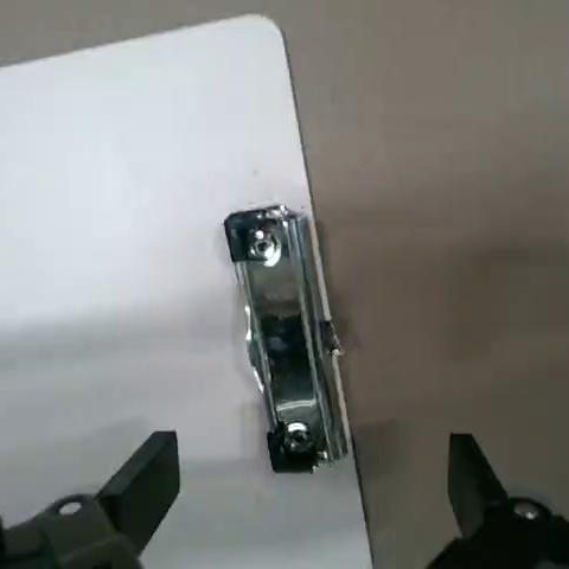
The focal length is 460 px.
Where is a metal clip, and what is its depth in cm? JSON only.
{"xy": [293, 346], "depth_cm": 15.6}
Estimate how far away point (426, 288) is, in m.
0.162
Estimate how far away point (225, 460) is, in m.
0.178
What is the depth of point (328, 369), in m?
0.162
